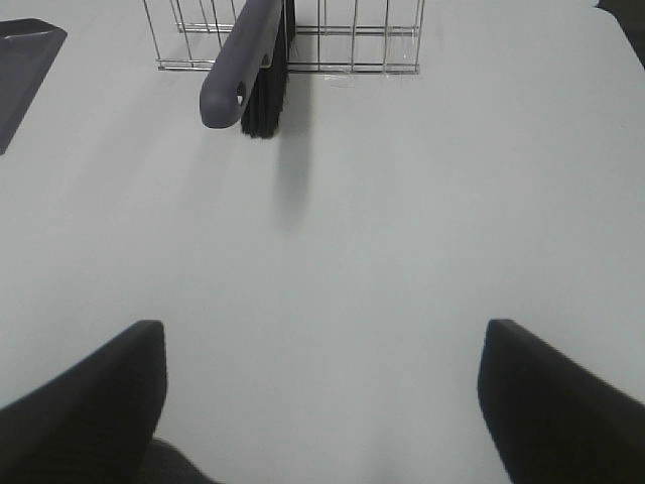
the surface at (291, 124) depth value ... 525 mm
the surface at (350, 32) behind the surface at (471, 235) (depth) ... 199 mm
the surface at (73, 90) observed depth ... 564 mm
